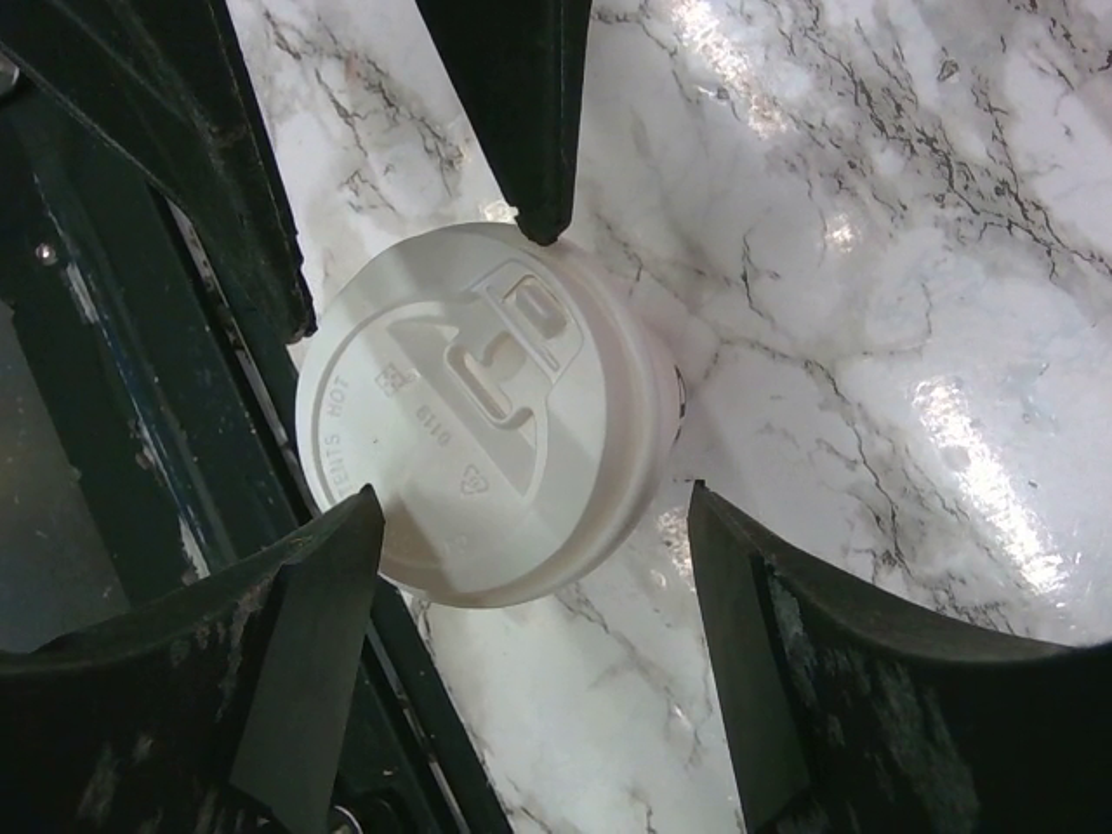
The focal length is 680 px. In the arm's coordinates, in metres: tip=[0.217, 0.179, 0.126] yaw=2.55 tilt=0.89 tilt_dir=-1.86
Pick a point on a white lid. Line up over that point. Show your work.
White lid: pixel (480, 383)
Spot straight below the gripper: (532, 510)
Gap right in the image ≈ -0.008 m
Gap up in the image ≈ 0.028 m
Image right, in the arm's axes = (cos(yaw), sin(yaw)) = (cos(2.55), sin(2.55)) = (-0.830, 0.558)
Image up, in the arm's axes = (-sin(yaw), cos(yaw)) = (-0.558, -0.830)
Move = gap right * image right + gap up * image up = -0.008 * (-0.830, 0.558) + 0.028 * (-0.558, -0.830) = (-0.009, -0.028) m
New position = tip + move = (0.217, 0.179) + (-0.009, -0.028) = (0.208, 0.151) m
Length of the move = sqrt((-0.009)^2 + (-0.028)^2) = 0.029 m
Lined up before the move (within 0.02 m)? 0.029 >= 0.02, so no
